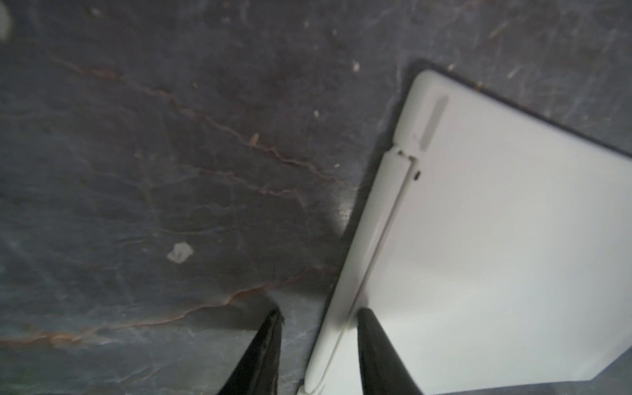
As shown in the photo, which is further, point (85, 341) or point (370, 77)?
point (85, 341)

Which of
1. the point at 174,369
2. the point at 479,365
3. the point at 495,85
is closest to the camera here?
the point at 495,85

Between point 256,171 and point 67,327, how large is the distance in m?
0.083

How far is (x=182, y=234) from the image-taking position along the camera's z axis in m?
0.071

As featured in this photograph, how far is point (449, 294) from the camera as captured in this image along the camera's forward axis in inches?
4.08

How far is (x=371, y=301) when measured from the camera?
0.096 m

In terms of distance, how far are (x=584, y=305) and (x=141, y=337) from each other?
22.2cm

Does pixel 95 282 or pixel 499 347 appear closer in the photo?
pixel 95 282

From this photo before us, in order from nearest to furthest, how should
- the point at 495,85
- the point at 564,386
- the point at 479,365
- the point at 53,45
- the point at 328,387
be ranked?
the point at 53,45
the point at 495,85
the point at 328,387
the point at 479,365
the point at 564,386

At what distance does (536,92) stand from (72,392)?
0.642 ft

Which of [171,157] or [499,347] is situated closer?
[171,157]

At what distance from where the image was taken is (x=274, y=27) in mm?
52

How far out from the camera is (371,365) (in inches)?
2.90

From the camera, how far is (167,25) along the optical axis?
4.9 centimetres

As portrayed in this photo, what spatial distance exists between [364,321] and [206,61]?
0.298 ft

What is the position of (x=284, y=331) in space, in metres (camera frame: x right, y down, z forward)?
(-0.014, 0.054, 0.099)

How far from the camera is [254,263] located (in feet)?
0.264

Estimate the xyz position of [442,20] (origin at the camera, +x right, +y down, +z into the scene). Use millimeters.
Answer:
(32, -42, 57)

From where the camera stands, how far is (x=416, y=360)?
0.125 metres

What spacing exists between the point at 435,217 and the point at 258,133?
0.066 metres

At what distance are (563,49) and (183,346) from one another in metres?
0.159

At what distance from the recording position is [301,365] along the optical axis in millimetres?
113

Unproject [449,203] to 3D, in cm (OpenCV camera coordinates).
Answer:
(4.7, 0.2, 8.1)
